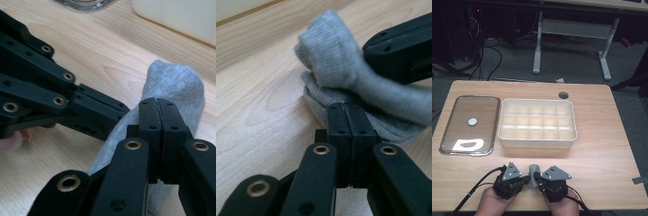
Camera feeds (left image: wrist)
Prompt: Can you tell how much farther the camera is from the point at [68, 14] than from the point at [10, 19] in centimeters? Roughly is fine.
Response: 13 cm more distance.

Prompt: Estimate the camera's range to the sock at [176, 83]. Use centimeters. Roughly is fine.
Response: I'd estimate 9 cm.

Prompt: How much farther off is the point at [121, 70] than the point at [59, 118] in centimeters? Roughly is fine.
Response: My estimate is 7 cm.

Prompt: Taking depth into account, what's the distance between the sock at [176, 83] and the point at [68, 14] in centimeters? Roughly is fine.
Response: Just about 21 cm.

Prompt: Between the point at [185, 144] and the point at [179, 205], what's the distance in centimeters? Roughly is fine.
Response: My estimate is 6 cm.

